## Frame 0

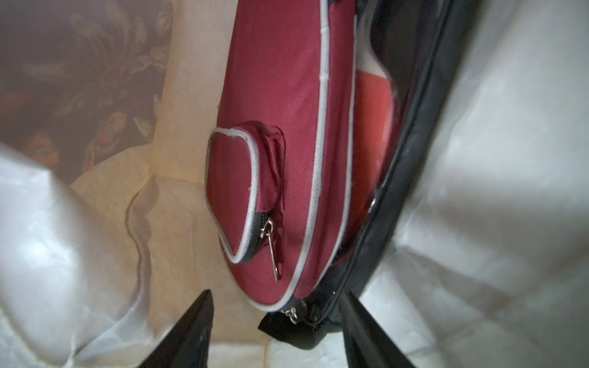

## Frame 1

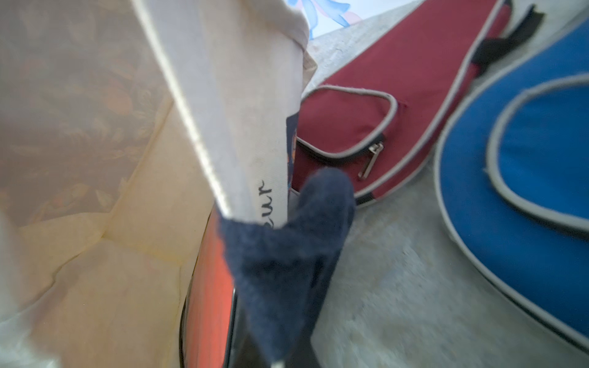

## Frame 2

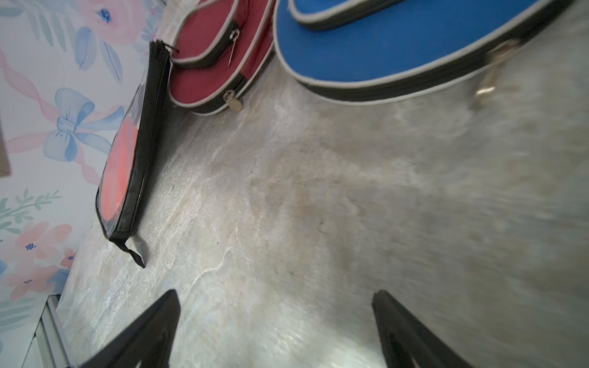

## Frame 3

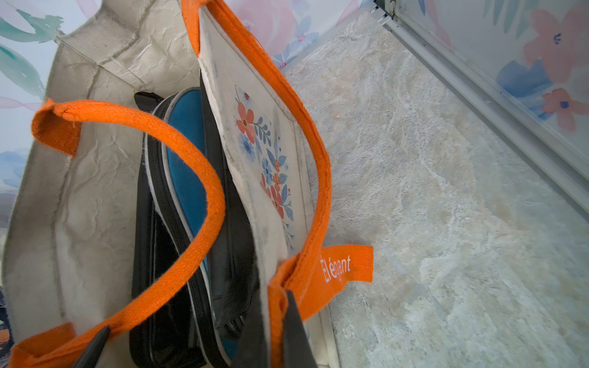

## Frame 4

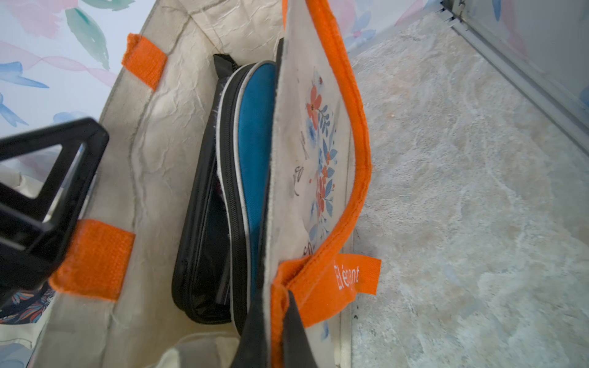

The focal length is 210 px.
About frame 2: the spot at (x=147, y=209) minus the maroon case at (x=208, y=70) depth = 57 mm
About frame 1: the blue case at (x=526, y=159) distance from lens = 108 mm
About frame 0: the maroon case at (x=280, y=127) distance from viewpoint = 113 mm
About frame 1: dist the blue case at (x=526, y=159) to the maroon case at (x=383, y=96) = 102 mm
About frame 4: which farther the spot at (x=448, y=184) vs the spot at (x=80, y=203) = the spot at (x=448, y=184)
